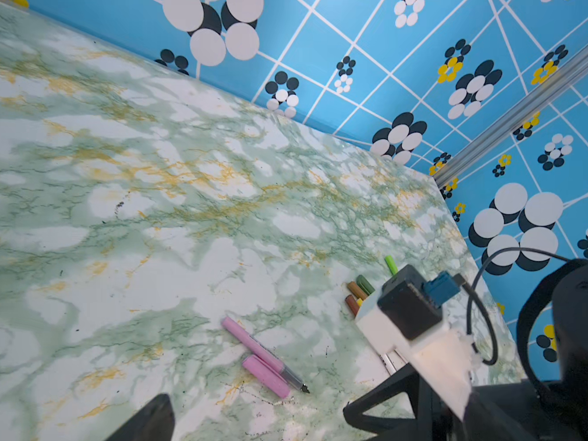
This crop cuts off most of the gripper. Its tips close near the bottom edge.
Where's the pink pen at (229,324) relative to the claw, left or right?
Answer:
left
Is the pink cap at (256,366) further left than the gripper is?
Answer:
yes
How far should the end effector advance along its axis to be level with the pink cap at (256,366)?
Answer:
roughly 15.9 centimeters
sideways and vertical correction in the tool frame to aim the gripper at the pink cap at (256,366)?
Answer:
left 6.1 centimeters; down 16.2 centimeters
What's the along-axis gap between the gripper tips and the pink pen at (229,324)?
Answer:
roughly 18.3 centimeters
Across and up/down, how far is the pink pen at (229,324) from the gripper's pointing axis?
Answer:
left 9.0 centimeters; down 13.1 centimeters
